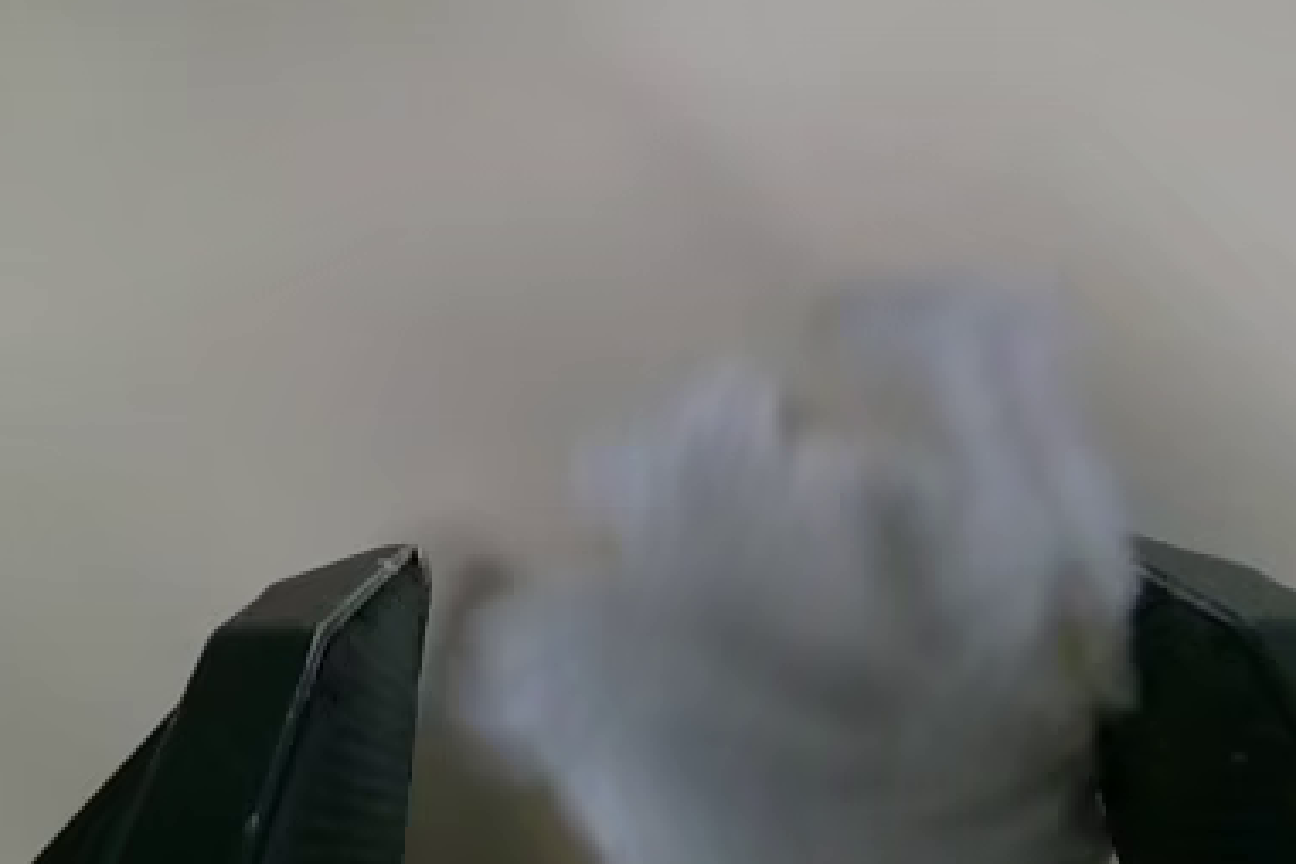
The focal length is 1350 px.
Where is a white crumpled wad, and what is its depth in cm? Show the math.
Position in the image: (845, 658)
Edge pixels: (552, 795), (1133, 561)
Apparent size = sqrt((1133 - 552)^2 + (795 - 561)^2) = 626 px
True size ≈ 4.1 cm
Distance = focal length * true size / apparent size = 1350 * 4.1 / 626 = 8.8 cm
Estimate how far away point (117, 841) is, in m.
0.065
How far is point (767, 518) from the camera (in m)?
0.091
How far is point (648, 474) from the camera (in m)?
0.097
